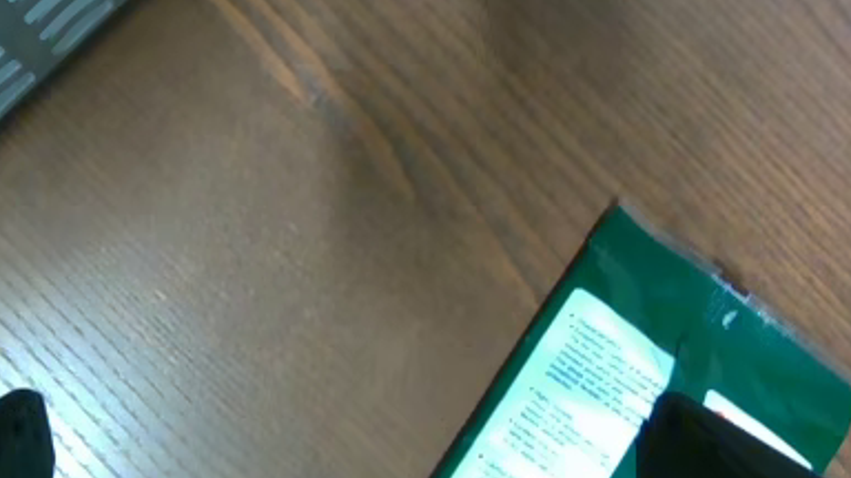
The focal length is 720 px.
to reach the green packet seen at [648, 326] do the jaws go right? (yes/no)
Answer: Yes
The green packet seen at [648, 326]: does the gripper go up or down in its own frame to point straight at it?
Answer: Down
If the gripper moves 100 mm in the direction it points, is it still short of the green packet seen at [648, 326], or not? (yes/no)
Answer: Yes
